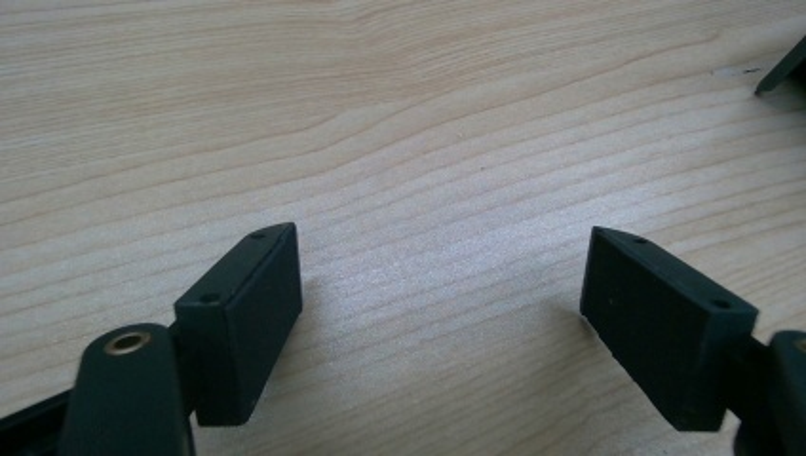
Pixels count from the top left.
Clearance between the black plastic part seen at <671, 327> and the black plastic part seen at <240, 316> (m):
0.072
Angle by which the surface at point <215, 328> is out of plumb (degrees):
47
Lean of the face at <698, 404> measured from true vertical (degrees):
43
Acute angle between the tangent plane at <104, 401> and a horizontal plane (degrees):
39
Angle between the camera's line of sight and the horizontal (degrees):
62
